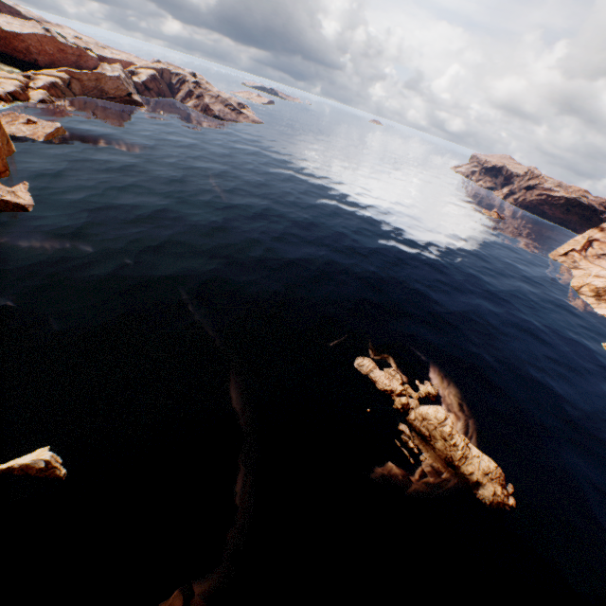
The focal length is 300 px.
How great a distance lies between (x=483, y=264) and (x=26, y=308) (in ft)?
259

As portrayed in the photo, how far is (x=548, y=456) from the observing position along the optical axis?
100 feet

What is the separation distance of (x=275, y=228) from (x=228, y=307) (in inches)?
968

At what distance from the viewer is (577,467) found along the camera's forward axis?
30.4m

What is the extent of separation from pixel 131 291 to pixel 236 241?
18.7m

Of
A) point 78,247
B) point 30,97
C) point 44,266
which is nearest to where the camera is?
point 44,266

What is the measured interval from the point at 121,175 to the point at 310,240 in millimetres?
36679

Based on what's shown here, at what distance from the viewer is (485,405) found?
33.8 metres

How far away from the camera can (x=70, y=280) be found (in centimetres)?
3216

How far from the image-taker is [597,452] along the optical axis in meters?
32.8

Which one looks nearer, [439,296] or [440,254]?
[439,296]

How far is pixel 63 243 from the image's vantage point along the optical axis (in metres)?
36.6

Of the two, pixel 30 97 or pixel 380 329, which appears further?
pixel 30 97

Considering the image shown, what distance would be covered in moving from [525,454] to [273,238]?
43.6 meters

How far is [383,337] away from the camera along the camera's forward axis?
38531mm

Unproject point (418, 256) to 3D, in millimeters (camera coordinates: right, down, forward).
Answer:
(23873, -9726, 62875)

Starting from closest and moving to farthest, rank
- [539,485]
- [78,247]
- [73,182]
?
1. [539,485]
2. [78,247]
3. [73,182]

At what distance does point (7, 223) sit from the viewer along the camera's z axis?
3669 centimetres

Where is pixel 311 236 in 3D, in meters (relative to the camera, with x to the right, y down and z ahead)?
(1.69, -12.52, 56.84)

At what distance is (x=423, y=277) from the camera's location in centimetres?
5544

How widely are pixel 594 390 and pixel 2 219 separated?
80098 mm

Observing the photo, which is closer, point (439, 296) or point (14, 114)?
point (439, 296)

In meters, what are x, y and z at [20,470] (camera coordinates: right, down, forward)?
(-17.33, 10.25, 18.58)
